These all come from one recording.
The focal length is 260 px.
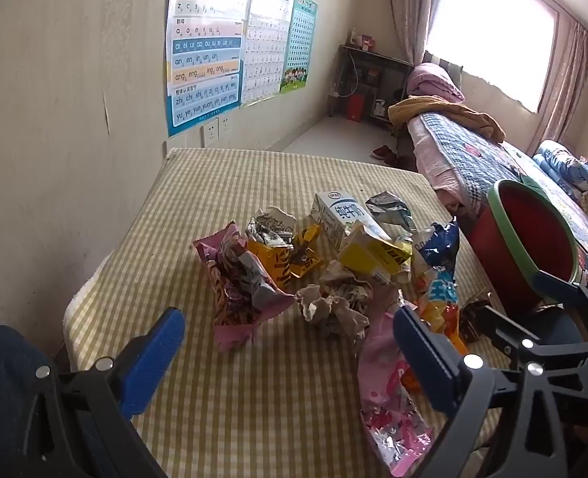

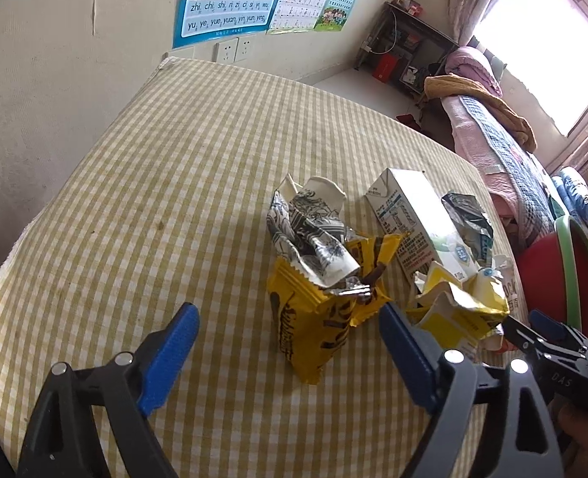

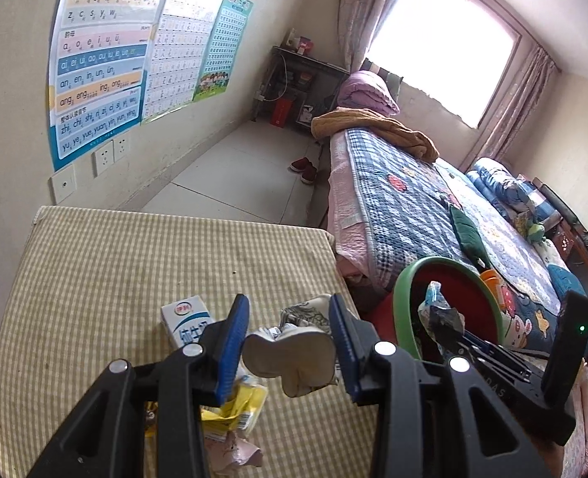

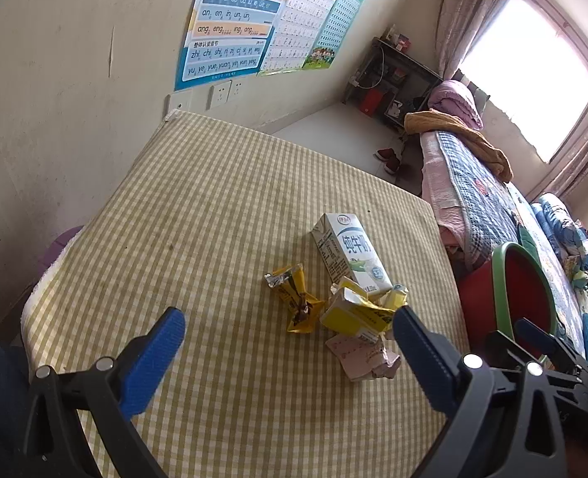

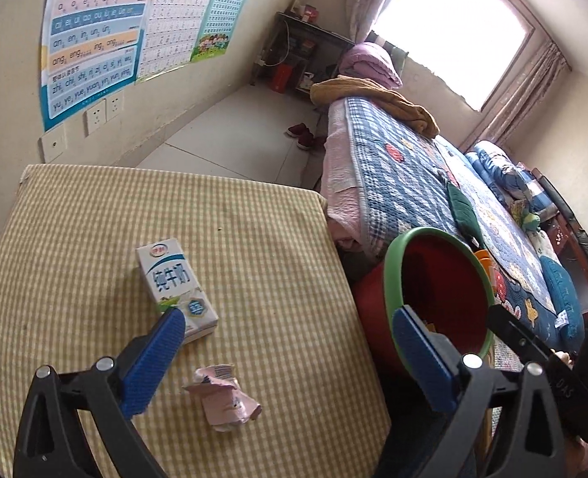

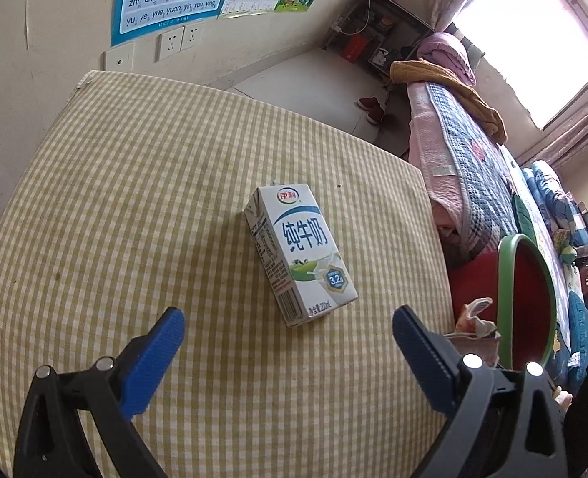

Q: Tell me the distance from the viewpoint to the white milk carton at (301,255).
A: 190 mm
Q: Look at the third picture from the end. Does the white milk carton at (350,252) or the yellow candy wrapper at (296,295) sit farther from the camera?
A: the white milk carton
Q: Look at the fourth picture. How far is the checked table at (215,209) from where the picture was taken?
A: 295 mm
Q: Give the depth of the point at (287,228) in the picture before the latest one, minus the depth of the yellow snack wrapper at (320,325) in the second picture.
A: 296 mm
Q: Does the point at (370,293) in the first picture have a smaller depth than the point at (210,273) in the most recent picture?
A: no
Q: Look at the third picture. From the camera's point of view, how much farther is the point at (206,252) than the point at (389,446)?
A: 341 mm
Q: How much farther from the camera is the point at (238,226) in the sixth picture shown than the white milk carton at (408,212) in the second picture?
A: 38 mm
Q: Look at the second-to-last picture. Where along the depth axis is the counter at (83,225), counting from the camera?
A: 258 mm
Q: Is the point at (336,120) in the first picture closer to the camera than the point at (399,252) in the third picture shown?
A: no
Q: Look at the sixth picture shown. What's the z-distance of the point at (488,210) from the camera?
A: 383 mm
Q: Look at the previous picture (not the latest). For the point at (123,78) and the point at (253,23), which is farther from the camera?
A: the point at (253,23)
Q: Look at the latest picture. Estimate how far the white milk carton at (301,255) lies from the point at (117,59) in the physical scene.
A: 606 mm
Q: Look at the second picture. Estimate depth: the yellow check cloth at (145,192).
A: 159 mm
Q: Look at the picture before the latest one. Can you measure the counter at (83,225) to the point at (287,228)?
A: 312 mm
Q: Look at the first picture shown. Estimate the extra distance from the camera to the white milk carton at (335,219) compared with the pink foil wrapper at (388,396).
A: 139 mm
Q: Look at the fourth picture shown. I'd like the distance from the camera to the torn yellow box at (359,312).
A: 220 mm
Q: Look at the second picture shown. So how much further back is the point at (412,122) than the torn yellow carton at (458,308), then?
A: 1255 mm
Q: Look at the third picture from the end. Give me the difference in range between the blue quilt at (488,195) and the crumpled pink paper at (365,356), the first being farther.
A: 496 mm
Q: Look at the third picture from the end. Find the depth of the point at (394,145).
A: 1936 mm
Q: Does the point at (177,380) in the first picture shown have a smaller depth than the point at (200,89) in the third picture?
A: yes
